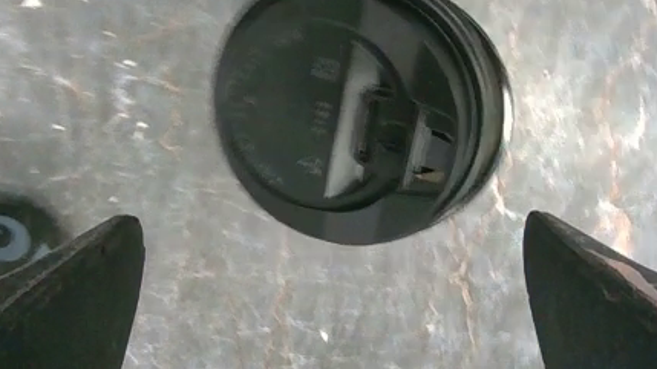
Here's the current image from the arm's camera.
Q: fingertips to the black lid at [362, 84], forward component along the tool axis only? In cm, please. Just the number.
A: 5.4
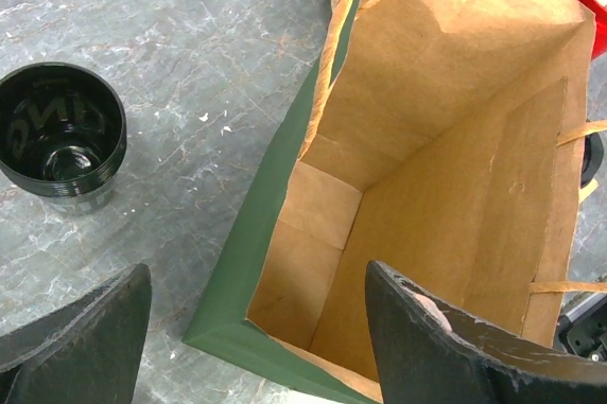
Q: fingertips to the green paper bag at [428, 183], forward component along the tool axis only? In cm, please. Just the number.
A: 14.4
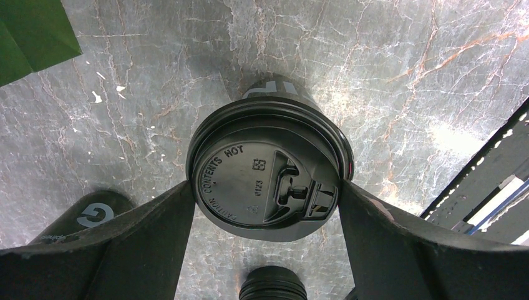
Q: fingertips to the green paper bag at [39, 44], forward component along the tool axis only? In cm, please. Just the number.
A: 8.8
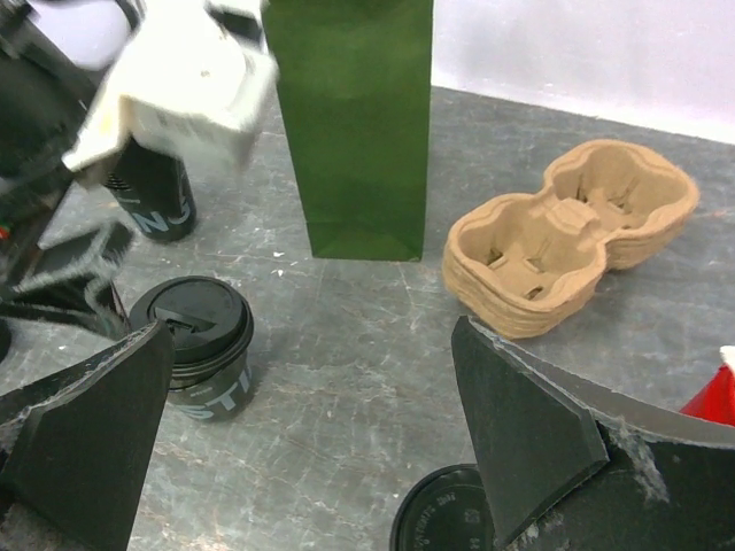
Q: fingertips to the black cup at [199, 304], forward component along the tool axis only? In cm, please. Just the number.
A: 12.7
